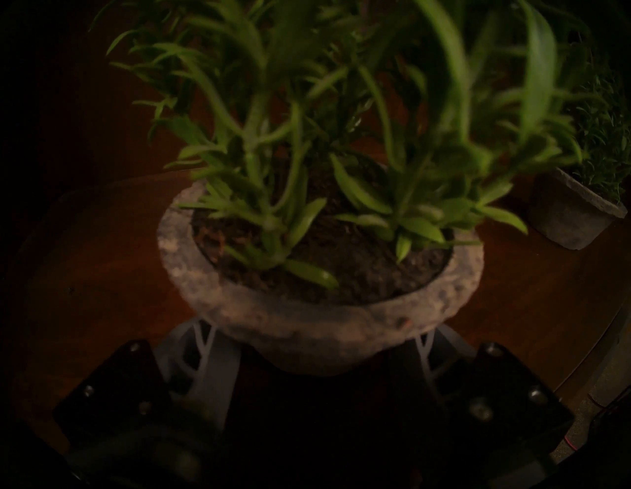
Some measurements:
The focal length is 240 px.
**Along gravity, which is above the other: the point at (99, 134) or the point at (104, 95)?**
point at (104, 95)

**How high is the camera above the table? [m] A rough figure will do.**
0.10

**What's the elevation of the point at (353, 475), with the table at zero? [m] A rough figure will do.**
0.00

